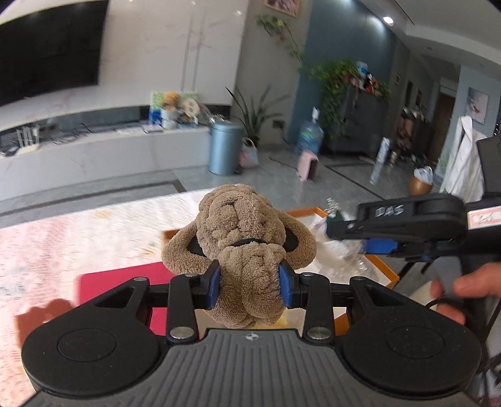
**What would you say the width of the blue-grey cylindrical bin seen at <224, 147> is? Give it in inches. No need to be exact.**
Close to 10 inches.

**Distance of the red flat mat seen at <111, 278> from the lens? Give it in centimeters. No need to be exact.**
Approximately 21 centimeters.

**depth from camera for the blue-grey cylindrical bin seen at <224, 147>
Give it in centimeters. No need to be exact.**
168 centimeters or so.

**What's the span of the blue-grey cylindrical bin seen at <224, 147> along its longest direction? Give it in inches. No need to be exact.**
My estimate is 17 inches.

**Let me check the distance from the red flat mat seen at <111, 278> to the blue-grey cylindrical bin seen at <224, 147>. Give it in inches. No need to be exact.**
~62 inches

